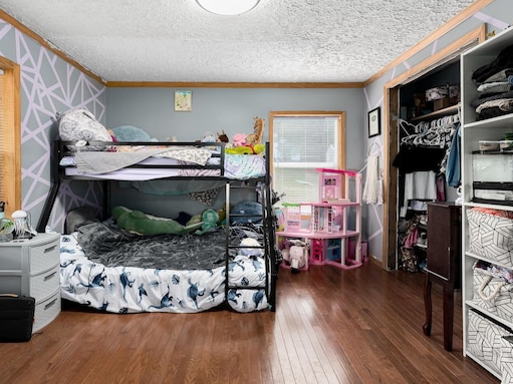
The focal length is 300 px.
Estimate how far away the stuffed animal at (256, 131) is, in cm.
408.6
